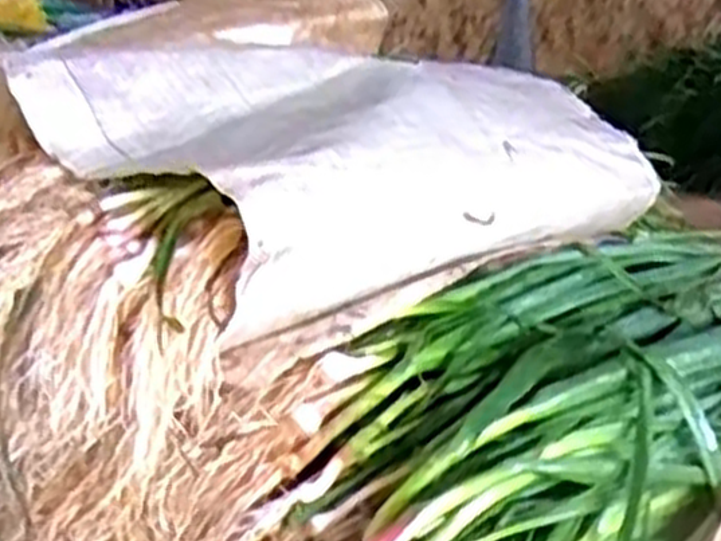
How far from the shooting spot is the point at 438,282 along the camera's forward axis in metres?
0.700

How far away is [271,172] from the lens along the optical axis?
62.2 cm

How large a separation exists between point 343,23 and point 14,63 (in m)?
0.511

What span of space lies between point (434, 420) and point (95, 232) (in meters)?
0.236

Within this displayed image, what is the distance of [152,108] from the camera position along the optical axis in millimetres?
720

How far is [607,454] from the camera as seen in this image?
0.574 meters

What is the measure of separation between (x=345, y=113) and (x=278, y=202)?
14.9 cm

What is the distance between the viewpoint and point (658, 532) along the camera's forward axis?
58.4 centimetres

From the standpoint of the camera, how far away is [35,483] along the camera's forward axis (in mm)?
617

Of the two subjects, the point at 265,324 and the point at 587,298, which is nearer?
the point at 265,324

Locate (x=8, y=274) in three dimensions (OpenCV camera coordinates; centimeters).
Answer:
(-21.0, 0.2, 61.8)

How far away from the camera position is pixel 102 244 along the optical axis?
0.630m

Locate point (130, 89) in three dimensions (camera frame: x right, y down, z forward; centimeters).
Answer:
(-15.9, -12.6, 72.0)

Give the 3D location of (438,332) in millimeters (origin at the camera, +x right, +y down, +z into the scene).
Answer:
(50, 40, 664)

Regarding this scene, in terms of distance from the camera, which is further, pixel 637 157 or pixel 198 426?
pixel 637 157

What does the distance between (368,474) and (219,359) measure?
11.1cm

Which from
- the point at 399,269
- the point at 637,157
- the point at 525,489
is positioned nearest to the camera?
the point at 525,489

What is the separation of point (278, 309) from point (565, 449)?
188 millimetres

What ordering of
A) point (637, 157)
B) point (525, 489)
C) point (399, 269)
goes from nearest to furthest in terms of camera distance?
1. point (525, 489)
2. point (399, 269)
3. point (637, 157)

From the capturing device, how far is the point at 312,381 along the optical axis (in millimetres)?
616

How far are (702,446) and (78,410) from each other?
36.1 centimetres

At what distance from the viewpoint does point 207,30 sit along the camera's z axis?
3.311 feet

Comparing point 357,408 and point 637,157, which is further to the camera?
point 637,157
